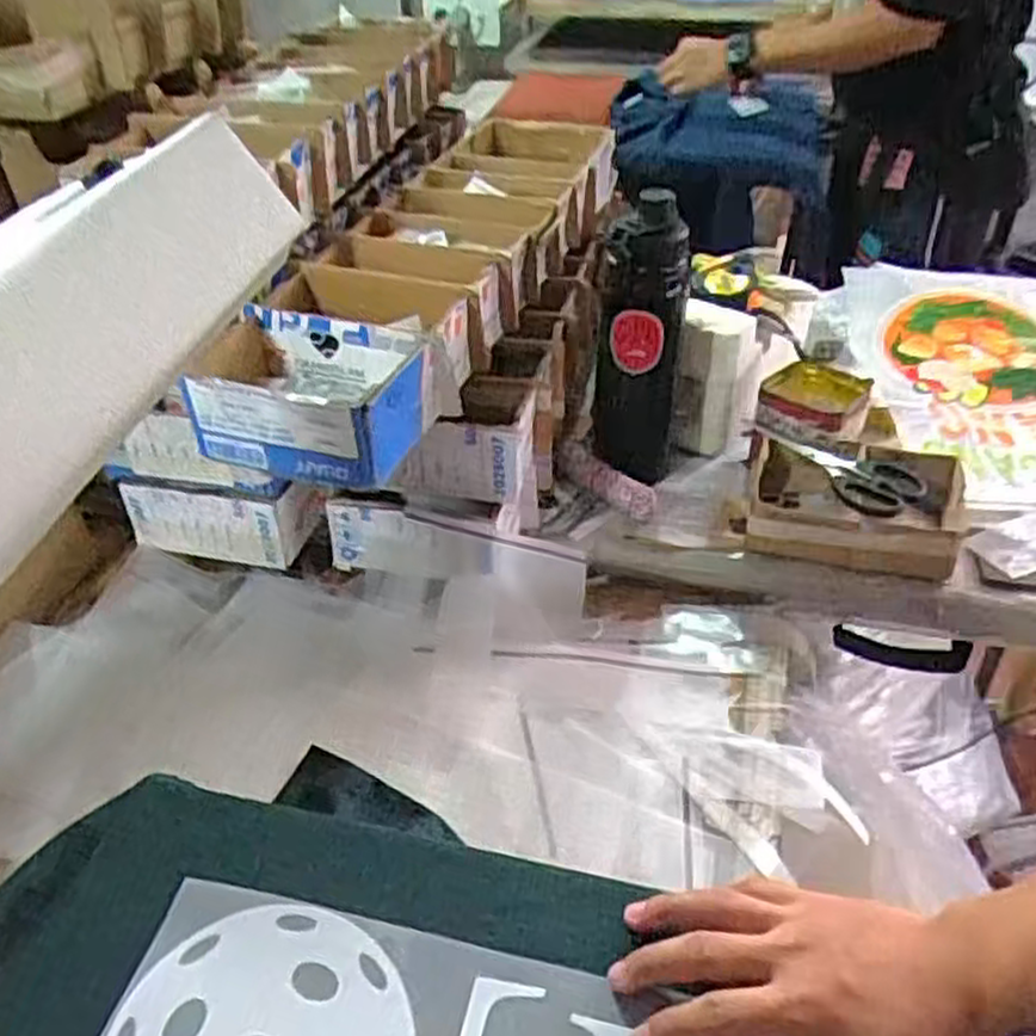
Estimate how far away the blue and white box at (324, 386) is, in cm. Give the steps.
Opposite edges: (180, 392), (425, 392)
True size ≈ 18.5 cm
Apparent size = 425 − 180 = 245 px
Focal length ≈ 920 px
Distance = focal length × true size / apparent size = 920 × 18.5 / 245 = 69.5 cm
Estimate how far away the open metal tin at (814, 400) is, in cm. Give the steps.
Opposite edges: (759, 387), (869, 409)
True size ≈ 10.8 cm
Apparent size = √((869 − 759)² + (409 − 387)²) = 112 px
Distance = focal length × true size / apparent size = 920 × 10.8 / 112 = 88.7 cm
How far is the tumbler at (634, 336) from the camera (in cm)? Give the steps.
Opposite edges: (651, 187), (630, 478)
True size ≈ 27.2 cm
Apparent size = √((651 − 630)² + (478 − 187)²) = 292 px
Distance = focal length × true size / apparent size = 920 × 27.2 / 292 = 85.7 cm
